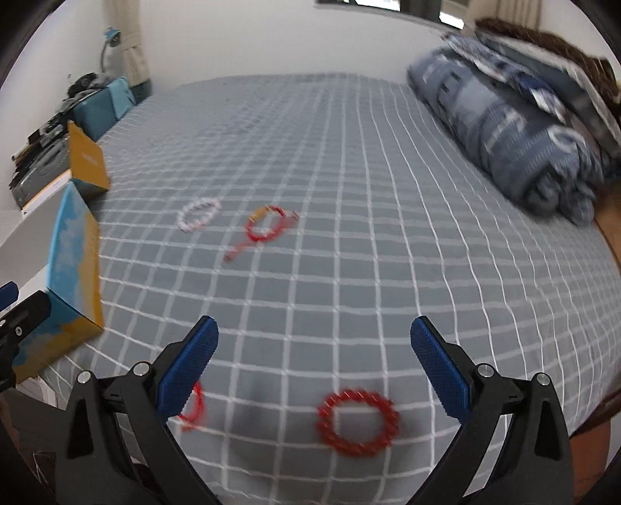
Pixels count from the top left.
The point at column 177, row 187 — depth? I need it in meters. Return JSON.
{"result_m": 0.396}
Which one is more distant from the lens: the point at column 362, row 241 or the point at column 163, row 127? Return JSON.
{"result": "point at column 163, row 127"}
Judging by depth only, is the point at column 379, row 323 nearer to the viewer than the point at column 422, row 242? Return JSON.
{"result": true}
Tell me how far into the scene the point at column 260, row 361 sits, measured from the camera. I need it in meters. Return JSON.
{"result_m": 0.212}
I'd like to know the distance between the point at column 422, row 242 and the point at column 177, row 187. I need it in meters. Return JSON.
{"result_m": 0.445}
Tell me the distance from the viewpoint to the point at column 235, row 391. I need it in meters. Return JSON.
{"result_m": 0.188}
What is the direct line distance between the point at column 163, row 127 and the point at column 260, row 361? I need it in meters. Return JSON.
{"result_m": 0.883}
